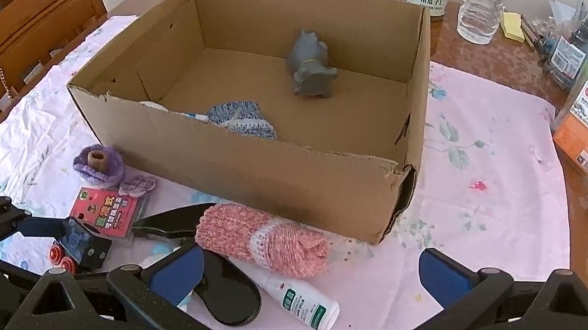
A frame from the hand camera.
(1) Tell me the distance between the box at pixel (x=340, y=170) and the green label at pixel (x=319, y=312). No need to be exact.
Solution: Approx. 9 cm.
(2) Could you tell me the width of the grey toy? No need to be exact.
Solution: Approx. 5 cm.
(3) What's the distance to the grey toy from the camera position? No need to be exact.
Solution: Approx. 34 cm.
